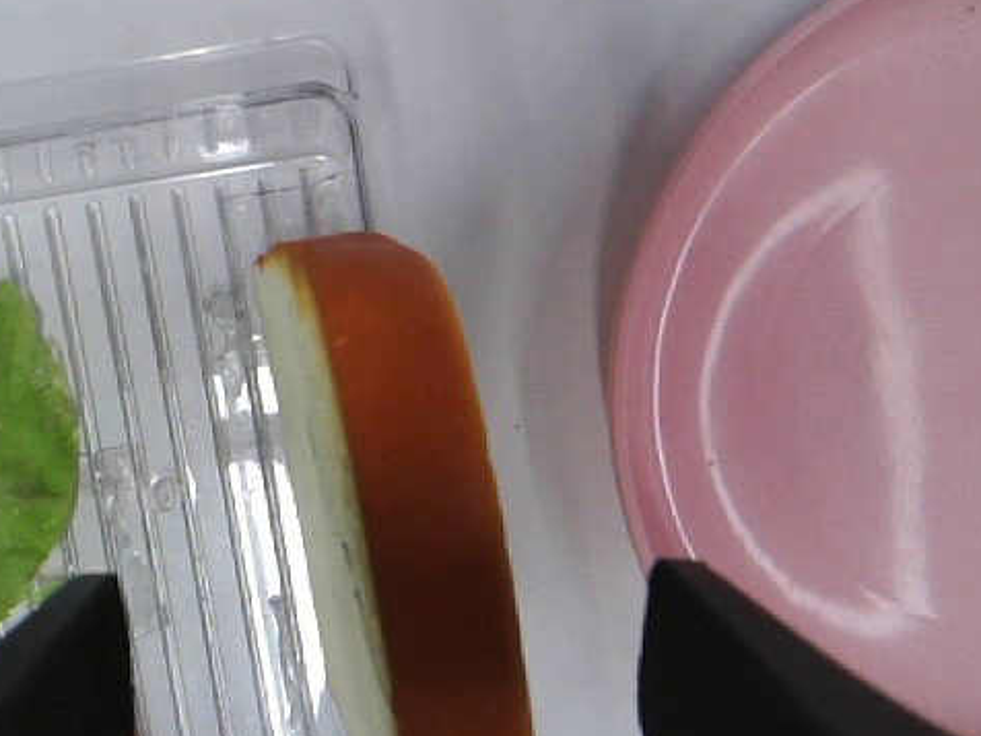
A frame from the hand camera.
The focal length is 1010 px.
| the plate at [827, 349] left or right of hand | right |
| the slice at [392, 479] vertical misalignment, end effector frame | 0.6 inches up |
